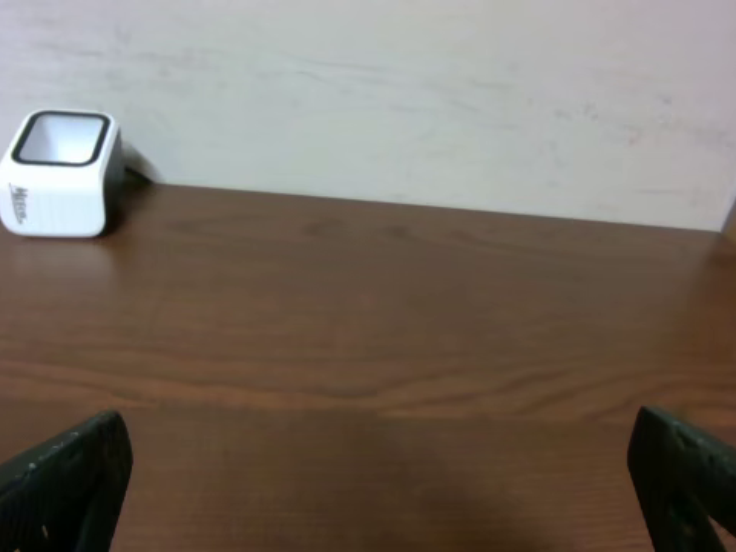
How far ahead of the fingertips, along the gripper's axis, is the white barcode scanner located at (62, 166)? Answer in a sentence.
The gripper's remaining advance to be level with the white barcode scanner located at (62, 166) is 13.9 inches.

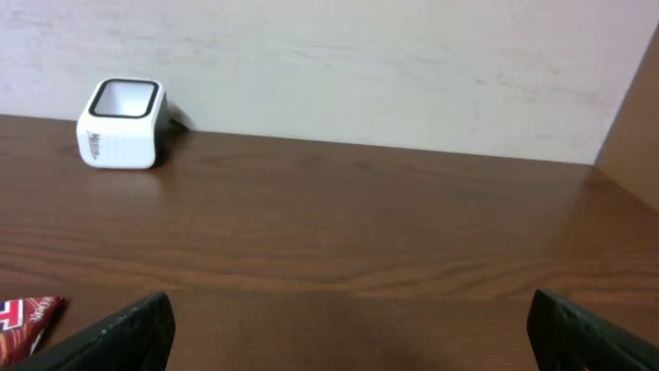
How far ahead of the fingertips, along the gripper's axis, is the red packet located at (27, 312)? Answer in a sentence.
The gripper's remaining advance to be level with the red packet located at (27, 312) is 4.4 inches.

